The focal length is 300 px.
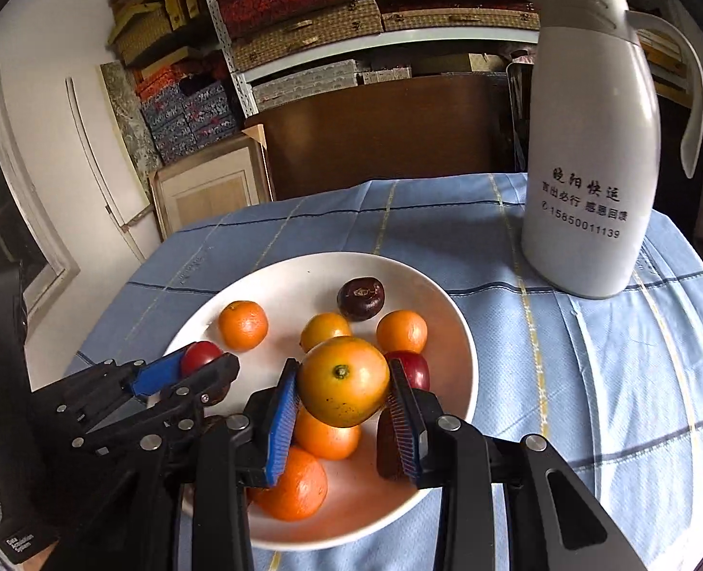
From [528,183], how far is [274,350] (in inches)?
11.34

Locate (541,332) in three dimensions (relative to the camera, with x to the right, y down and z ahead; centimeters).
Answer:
(15.7, 3.8, 20.7)

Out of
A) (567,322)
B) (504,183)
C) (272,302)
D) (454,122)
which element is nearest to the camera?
(567,322)

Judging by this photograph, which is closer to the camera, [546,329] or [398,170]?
[546,329]

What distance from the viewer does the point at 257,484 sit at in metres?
0.062

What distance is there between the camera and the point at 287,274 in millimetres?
296

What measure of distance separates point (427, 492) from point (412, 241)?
0.269m

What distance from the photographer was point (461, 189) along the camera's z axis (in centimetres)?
40.2

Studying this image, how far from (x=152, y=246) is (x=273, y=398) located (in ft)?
4.916

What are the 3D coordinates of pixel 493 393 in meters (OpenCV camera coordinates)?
(0.100, 0.075, 0.181)

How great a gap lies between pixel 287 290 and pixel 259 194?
88.0 cm

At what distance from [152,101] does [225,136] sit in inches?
19.12

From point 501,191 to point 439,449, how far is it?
1.329 ft

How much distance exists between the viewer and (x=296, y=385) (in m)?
0.107

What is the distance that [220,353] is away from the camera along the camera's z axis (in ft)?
0.551

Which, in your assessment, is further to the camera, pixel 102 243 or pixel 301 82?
pixel 102 243

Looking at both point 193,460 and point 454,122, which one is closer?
point 193,460

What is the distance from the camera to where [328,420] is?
0.327ft

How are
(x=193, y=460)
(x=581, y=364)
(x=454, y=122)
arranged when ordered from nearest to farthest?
(x=193, y=460), (x=581, y=364), (x=454, y=122)

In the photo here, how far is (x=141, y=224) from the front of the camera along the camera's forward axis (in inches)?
45.06

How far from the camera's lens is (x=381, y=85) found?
0.808 m

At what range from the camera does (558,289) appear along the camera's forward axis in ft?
0.767

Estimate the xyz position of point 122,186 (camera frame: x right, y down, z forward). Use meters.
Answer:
(-1.049, -0.467, 1.010)
